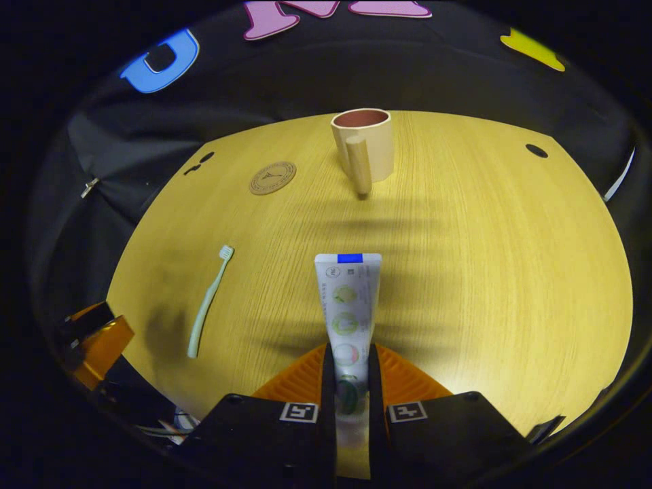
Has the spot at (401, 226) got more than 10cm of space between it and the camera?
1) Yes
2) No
1) Yes

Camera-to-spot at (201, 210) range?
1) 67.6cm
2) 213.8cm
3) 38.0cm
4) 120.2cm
3) 38.0cm

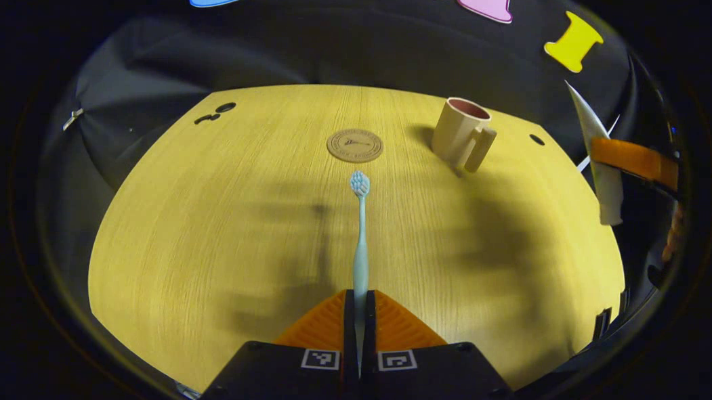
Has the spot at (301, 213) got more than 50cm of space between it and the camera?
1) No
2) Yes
1) No

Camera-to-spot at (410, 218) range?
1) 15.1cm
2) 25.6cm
2) 25.6cm

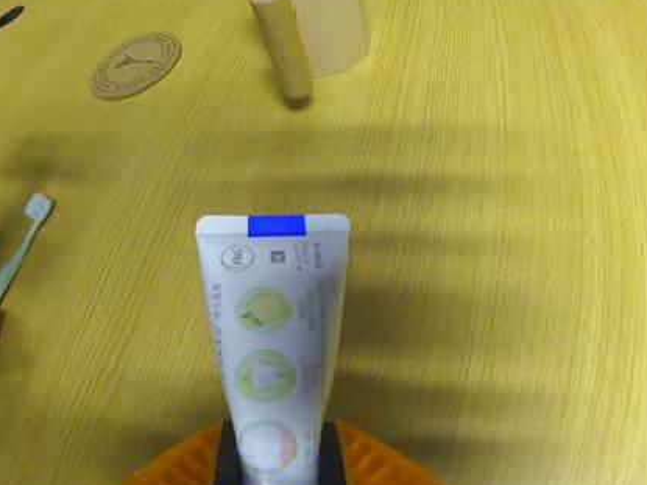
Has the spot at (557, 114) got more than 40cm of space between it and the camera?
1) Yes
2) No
2) No

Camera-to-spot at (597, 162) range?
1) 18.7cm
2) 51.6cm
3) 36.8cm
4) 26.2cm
4) 26.2cm

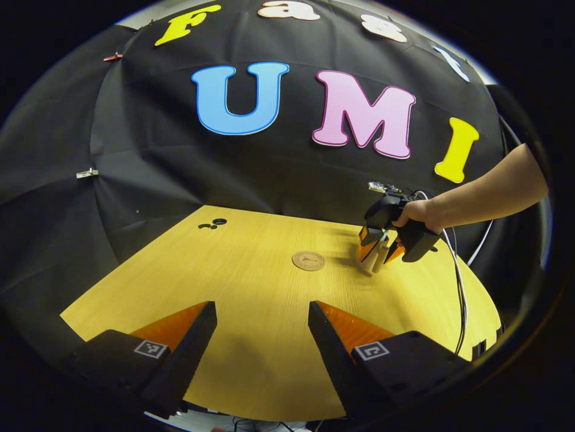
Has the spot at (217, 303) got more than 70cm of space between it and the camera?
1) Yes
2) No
2) No

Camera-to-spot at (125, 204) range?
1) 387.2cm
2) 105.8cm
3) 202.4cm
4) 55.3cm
4) 55.3cm

